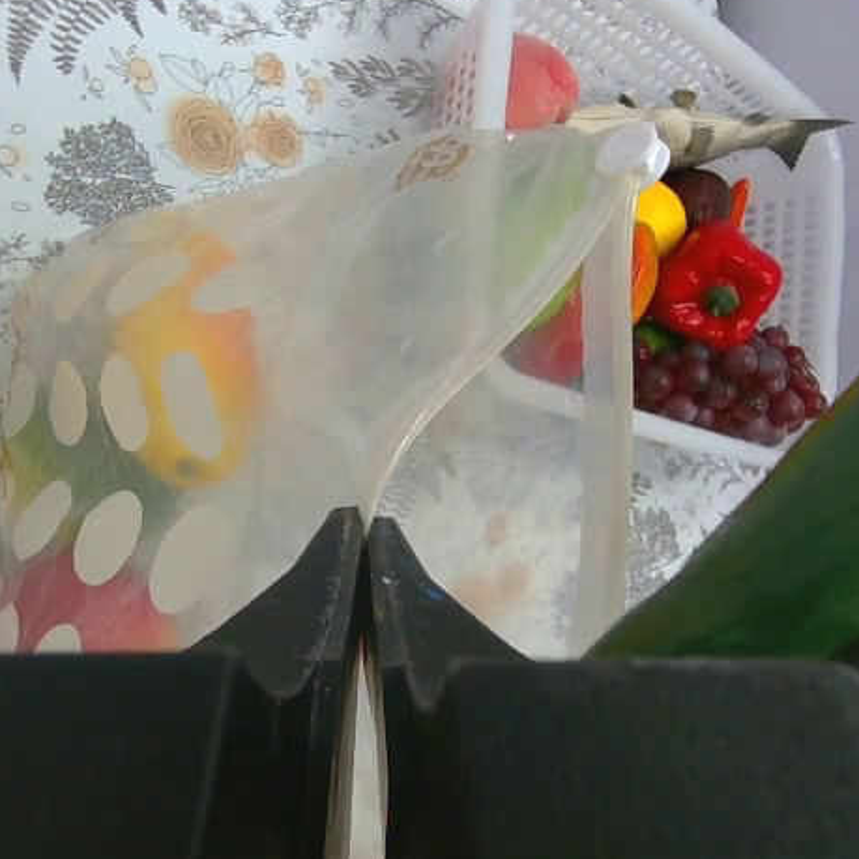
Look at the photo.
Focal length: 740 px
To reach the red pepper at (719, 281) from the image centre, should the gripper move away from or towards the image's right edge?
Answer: towards
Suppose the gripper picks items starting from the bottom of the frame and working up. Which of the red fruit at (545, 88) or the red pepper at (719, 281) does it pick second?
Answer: the red fruit
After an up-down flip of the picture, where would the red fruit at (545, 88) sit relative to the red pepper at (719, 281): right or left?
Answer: left
